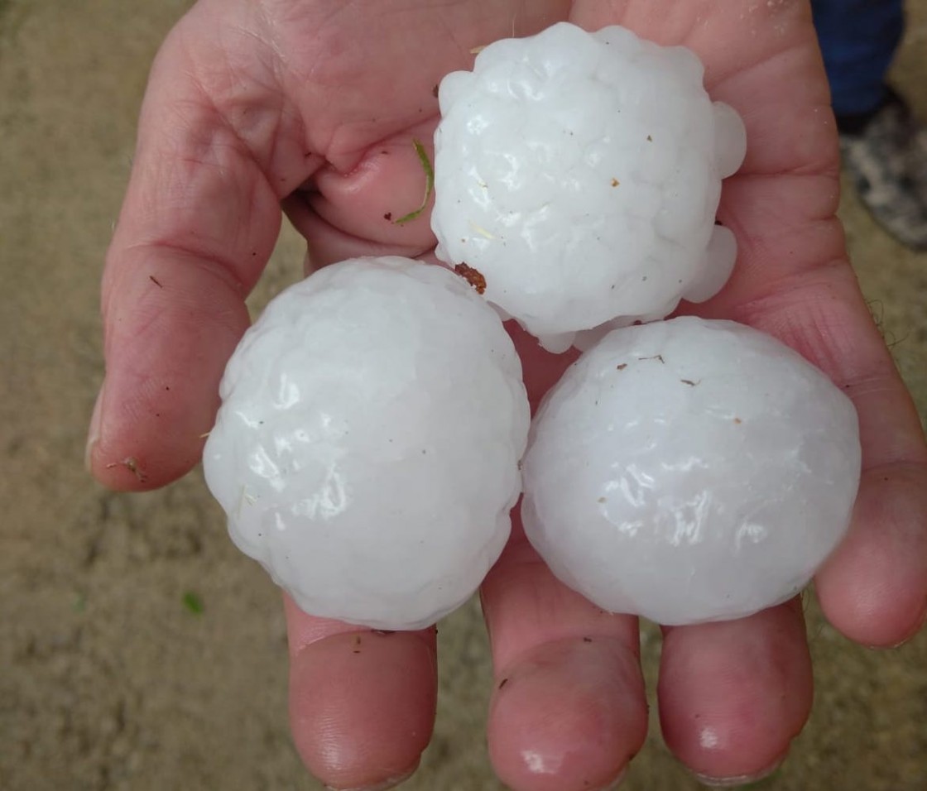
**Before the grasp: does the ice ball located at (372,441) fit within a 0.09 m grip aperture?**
yes

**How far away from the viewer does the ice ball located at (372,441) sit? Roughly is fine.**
0.19 m

